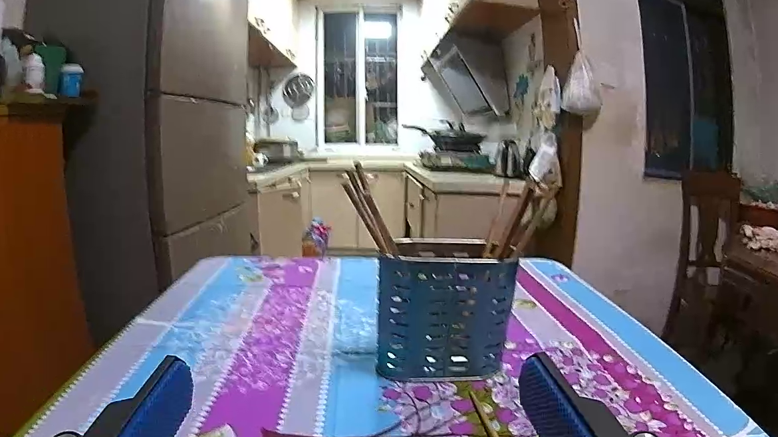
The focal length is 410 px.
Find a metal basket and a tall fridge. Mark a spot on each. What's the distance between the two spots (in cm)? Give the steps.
Metal basket: pixel (445, 302), depth: about 39.7 cm
Tall fridge: pixel (139, 2), depth: about 79.9 cm
Gap in the image plane: about 90.4 cm
Depth gap = 79.9 - 39.7 = 40.2 cm
Straight-line distance = sqrt(gap in the image plane^2 + depth gap^2) = sqrt(90.4^2 + 40.2^2) = 98.9 cm
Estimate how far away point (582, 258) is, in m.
1.55
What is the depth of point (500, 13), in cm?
174.8
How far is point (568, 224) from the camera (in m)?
1.55
